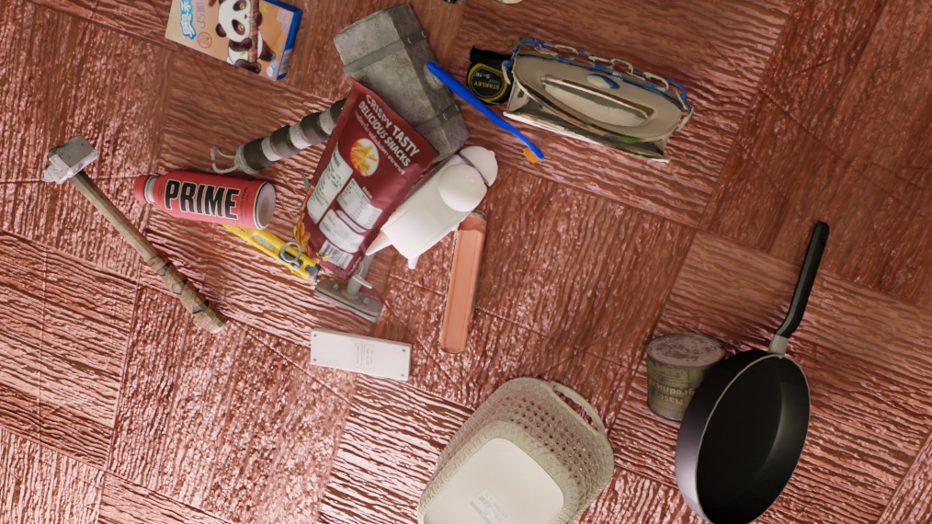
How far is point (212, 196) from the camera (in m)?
1.037
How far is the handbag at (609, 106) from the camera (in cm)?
85.7
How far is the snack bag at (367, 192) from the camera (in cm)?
92.7
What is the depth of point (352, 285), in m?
1.038
